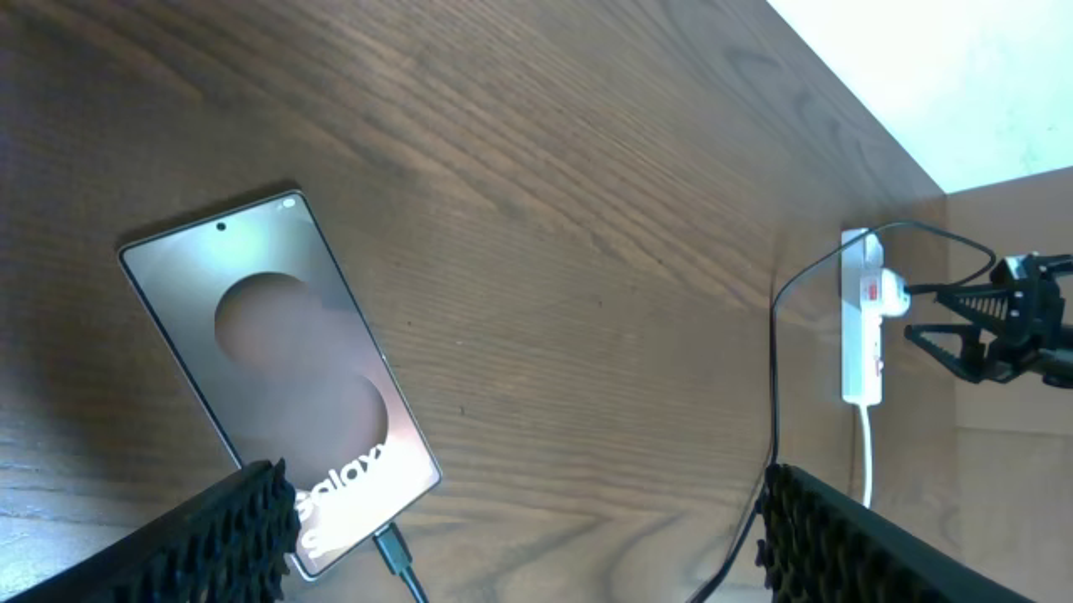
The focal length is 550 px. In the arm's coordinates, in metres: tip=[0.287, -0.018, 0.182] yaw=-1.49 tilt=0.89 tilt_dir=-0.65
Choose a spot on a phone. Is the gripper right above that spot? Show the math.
Phone: pixel (237, 277)
Where the gripper would land: (264, 429)
Offset right in the image ~ -0.018 m
Offset up in the image ~ 0.065 m
Image right, in the arm's axes = (cos(yaw), sin(yaw)) = (cos(-1.49), sin(-1.49)) = (0.081, -0.997)
Image up, in the arm's axes = (-sin(yaw), cos(yaw)) = (0.997, 0.081)
Move = offset right * image right + offset up * image up = -0.018 * (0.081, -0.997) + 0.065 * (0.997, 0.081) = (0.063, 0.023) m
Goal = tip + move = (0.287, -0.018) + (0.063, 0.023) = (0.350, 0.005) m
Distance to move = sqrt(0.063**2 + 0.023**2) = 0.067 m
Lined up (within 0.02 m)? 0.067 >= 0.02, so no
